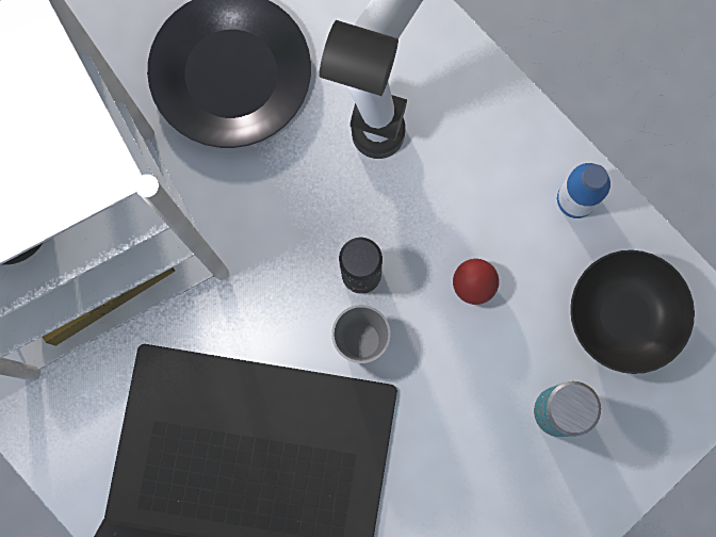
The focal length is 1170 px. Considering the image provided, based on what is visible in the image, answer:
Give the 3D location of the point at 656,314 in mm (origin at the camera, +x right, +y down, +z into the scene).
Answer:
(395, 61, 1530)

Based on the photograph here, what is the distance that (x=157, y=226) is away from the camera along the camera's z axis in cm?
120.7

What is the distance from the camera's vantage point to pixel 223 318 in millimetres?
1541

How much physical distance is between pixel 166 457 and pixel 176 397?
77 mm

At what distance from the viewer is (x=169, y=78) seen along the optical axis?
1580 mm

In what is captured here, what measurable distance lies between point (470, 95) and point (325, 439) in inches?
19.77

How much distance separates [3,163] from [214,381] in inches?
21.48

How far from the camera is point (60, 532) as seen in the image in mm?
2252

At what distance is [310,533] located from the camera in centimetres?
148.5

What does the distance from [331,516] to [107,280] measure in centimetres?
41.5

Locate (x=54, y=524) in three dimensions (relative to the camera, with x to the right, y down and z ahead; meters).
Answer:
(-0.581, 0.491, 2.255)

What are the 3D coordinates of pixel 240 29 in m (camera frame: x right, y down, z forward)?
(-0.160, -0.326, 1.597)

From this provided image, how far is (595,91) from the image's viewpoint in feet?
7.787

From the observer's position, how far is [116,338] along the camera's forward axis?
153.9 cm

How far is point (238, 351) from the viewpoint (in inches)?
60.41

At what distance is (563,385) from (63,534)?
1.230 metres

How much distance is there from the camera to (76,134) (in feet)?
3.435

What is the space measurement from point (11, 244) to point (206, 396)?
52.8 cm
